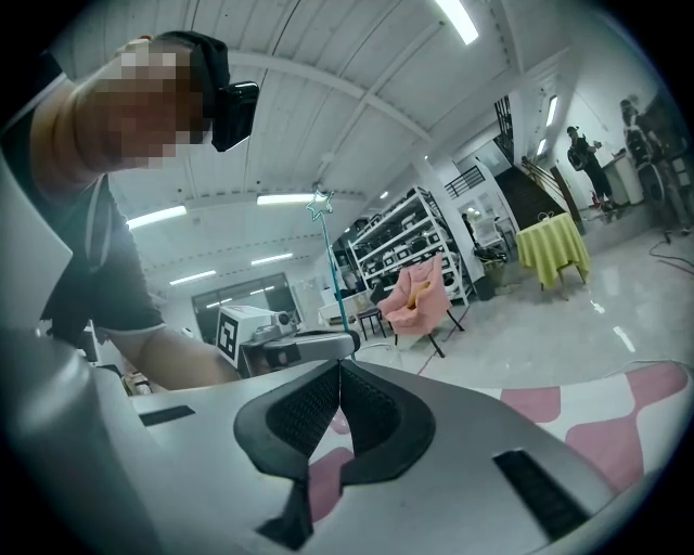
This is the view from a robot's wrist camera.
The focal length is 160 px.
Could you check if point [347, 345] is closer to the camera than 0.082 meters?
No.
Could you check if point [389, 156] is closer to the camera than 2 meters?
No.
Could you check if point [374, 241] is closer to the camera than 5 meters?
Yes.
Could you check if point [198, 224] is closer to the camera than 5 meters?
Yes.
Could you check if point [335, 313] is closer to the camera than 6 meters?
Yes.
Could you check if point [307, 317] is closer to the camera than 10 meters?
Yes.
